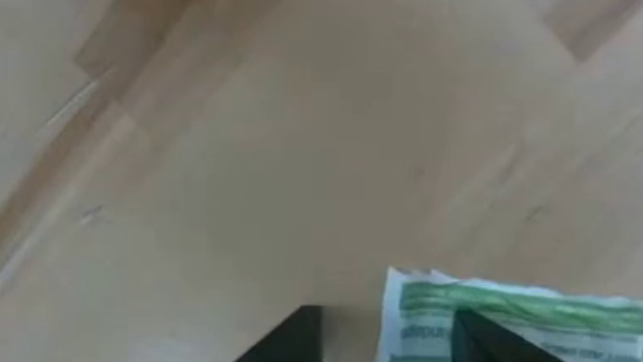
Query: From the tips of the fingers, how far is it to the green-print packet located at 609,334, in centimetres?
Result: 4.3 centimetres
